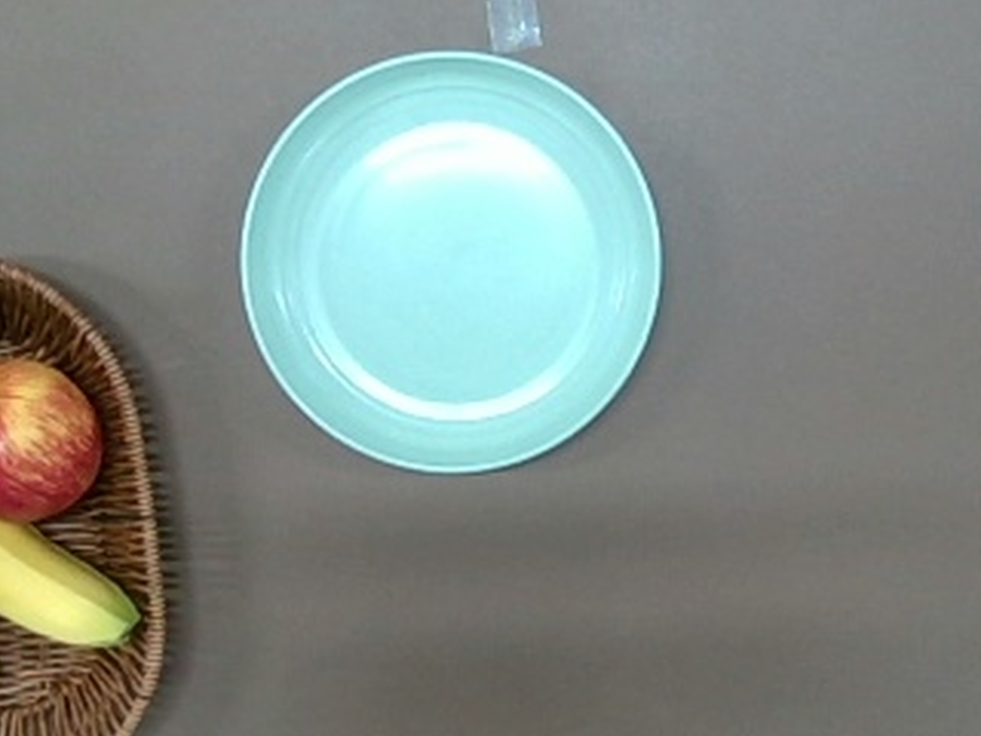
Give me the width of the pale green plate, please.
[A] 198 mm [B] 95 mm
[A]
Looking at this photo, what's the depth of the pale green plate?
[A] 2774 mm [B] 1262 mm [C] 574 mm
[C]
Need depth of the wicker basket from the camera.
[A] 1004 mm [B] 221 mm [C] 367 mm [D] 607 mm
[D]
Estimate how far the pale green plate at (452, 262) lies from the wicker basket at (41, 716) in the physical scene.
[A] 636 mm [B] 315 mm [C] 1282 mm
[B]
